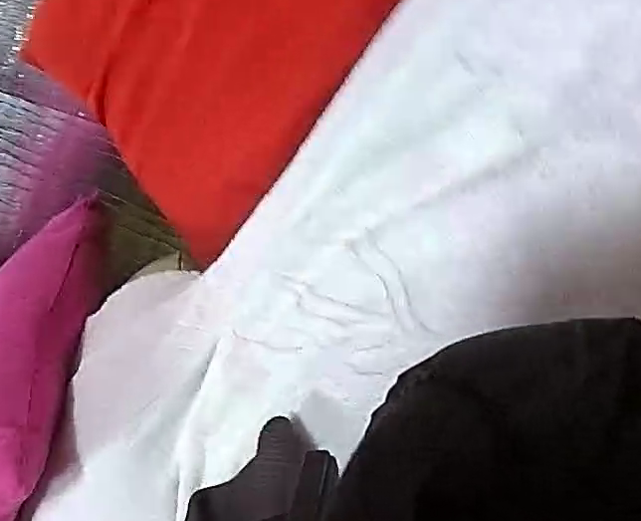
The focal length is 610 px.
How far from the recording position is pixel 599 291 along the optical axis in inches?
6.26

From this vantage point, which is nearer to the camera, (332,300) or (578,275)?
(578,275)

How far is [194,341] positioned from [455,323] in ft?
0.901

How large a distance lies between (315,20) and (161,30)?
0.532ft

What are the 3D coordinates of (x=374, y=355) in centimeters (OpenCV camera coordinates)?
(2.2, 3.8, 24.3)

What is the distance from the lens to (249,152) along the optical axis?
1.584 feet

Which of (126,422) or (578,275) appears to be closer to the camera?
(578,275)

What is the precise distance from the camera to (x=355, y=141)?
33.9cm

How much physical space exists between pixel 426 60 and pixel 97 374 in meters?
0.370

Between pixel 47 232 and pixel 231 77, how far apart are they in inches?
12.79

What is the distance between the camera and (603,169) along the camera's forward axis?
0.574 ft

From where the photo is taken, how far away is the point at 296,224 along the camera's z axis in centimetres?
36.5

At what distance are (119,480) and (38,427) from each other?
93 millimetres

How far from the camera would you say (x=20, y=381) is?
486 mm

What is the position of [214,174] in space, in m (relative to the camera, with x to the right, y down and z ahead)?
(-0.090, -0.072, 0.509)

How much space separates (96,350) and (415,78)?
37.1cm

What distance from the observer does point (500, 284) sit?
0.196 meters

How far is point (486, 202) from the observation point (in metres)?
0.220

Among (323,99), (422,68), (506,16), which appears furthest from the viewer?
(323,99)

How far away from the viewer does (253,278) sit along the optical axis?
392mm

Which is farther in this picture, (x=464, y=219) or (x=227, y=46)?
(x=227, y=46)

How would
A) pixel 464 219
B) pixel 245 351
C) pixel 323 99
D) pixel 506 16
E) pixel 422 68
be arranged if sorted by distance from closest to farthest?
1. pixel 464 219
2. pixel 506 16
3. pixel 422 68
4. pixel 245 351
5. pixel 323 99

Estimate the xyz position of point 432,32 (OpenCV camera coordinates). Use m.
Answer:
(0.059, -0.126, 0.315)
